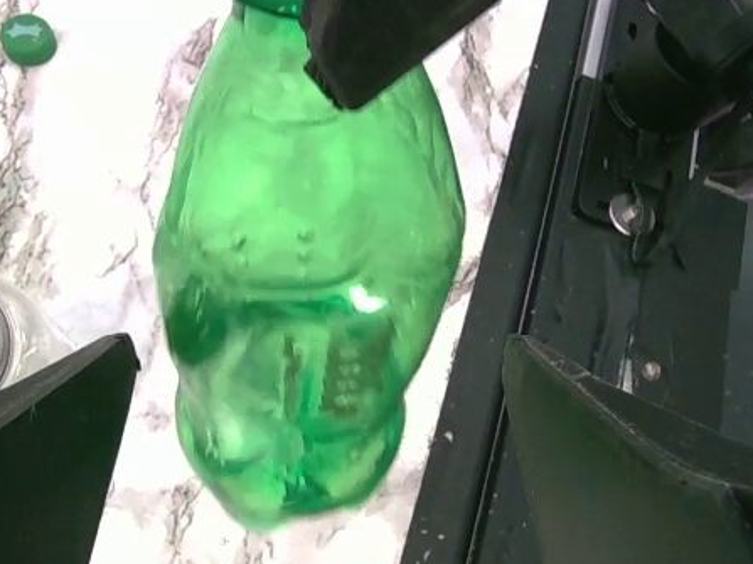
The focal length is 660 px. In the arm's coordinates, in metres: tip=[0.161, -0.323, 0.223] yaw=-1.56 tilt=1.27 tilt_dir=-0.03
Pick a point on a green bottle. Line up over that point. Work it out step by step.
Green bottle: at (312, 226)
Going straight down, the gripper lands at: (316, 352)
Error right in the image ≈ -0.006 m
Error up in the image ≈ 0.005 m
Image right, in the arm's axes = (cos(yaw), sin(yaw)) = (cos(-1.56), sin(-1.56)) = (0.011, -1.000)
Image up, in the arm's axes = (-sin(yaw), cos(yaw)) = (1.000, 0.011)
Move = error right × image right + error up × image up = -0.006 × (0.011, -1.000) + 0.005 × (1.000, 0.011) = (0.005, 0.006) m
Target = tip + move = (0.161, -0.323) + (0.005, 0.006) = (0.166, -0.317) m
Length of the move = √(0.005² + 0.006²) = 0.008 m
Already lined up (within 0.02 m)? 0.008 < 0.02, so yes
